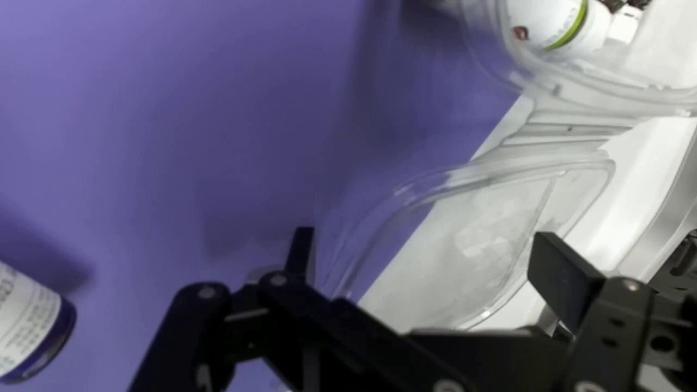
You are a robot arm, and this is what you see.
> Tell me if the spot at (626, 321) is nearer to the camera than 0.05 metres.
no
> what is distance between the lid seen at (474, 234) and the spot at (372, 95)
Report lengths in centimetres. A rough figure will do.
12 centimetres
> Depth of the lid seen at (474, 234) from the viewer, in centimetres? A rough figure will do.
23 centimetres
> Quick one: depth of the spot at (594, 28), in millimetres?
151 millimetres
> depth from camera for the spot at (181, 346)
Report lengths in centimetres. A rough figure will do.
9 centimetres
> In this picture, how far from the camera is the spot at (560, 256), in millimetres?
138 millimetres
